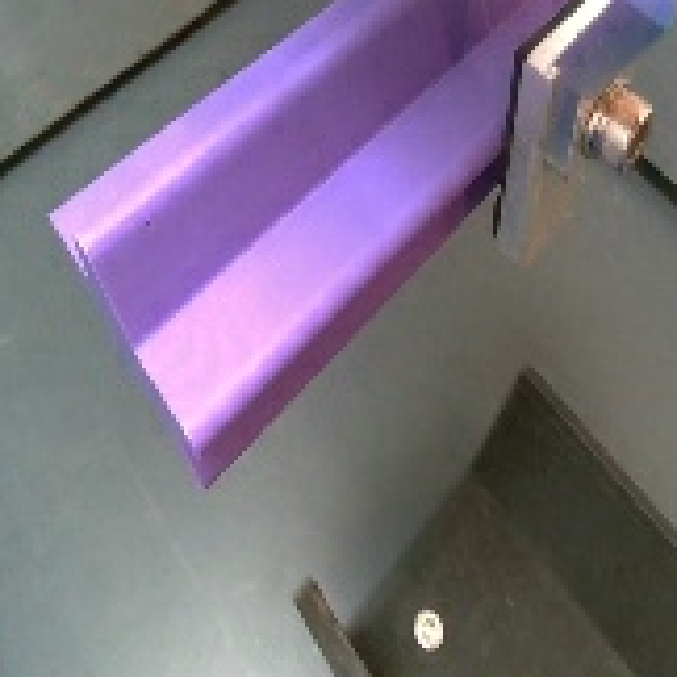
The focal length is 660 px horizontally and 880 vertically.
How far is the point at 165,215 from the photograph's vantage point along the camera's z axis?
4.36 inches

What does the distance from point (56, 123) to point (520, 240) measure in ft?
0.99

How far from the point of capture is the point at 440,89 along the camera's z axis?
139 mm

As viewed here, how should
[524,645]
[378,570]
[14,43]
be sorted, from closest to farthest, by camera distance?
[524,645], [378,570], [14,43]

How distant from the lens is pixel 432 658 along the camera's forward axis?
0.780 ft

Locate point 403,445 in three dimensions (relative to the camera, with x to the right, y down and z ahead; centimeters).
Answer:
(2.8, 3.3, 27.6)

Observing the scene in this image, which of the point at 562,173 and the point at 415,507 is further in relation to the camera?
the point at 415,507

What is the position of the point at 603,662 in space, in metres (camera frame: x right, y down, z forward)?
(0.094, 0.086, 0.230)

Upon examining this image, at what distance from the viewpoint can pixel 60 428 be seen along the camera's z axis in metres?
0.30

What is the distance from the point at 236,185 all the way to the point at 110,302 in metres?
0.03

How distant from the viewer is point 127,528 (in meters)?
0.28

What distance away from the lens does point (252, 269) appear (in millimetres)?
120

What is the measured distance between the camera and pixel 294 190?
0.12m

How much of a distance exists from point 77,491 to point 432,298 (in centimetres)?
16.2

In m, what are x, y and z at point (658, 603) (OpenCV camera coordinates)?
(0.109, 0.068, 0.218)

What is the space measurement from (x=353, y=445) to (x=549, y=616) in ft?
0.30

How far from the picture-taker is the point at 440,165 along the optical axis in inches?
4.90

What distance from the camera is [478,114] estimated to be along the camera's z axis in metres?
0.13

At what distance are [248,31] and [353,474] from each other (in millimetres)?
211

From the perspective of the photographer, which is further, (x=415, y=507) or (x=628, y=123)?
(x=415, y=507)

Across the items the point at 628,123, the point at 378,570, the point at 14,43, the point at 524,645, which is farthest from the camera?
the point at 14,43

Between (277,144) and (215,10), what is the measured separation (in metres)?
0.30

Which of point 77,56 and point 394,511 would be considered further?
point 77,56
